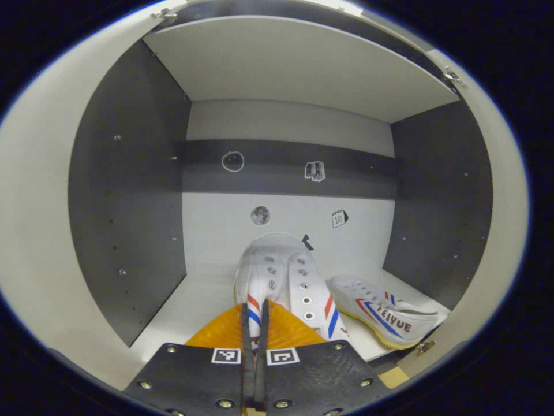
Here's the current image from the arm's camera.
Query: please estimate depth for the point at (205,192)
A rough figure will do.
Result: ~9 in.
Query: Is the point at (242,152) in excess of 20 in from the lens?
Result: No.
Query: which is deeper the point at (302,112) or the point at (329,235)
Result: The point at (329,235).
